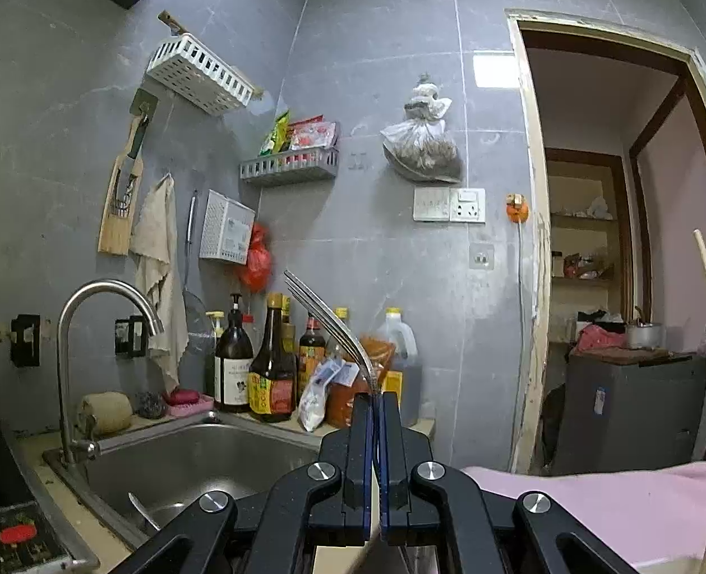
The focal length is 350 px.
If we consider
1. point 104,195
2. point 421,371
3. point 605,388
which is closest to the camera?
point 104,195

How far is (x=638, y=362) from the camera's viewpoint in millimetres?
862

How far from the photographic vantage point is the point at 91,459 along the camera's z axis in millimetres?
319

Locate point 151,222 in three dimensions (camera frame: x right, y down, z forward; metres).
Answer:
(-0.404, -0.136, 0.597)

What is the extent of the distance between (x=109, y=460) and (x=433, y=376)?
0.683 meters

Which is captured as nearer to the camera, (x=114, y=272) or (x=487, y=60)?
(x=114, y=272)

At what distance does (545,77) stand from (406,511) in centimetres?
207.1

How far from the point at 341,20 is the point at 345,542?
1.378 m

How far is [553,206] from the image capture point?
6.187 ft

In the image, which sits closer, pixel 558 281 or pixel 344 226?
pixel 344 226

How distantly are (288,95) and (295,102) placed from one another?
0.168 feet

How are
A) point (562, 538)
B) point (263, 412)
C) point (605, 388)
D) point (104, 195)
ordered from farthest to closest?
point (605, 388) > point (263, 412) > point (104, 195) > point (562, 538)

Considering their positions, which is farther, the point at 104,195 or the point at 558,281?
the point at 558,281

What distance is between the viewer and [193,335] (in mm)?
729

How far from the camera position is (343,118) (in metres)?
0.913

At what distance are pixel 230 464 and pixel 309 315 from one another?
15.65 inches

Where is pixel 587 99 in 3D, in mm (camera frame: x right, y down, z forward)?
(1348, -1145, 1451)

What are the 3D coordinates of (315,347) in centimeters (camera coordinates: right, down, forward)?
(-8.8, 14.2, 80.2)

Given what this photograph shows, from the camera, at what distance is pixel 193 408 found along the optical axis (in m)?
0.638

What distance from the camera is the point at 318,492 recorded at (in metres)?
0.070

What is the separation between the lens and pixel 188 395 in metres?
0.662

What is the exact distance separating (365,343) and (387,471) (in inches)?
26.39

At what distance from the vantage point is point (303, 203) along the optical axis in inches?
36.52
